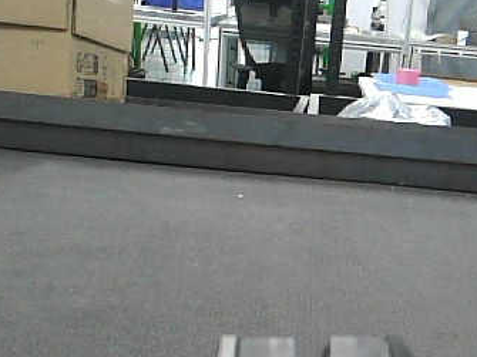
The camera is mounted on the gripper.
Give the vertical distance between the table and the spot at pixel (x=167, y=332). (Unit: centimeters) 0.0 cm
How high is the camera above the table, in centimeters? 24.4 cm
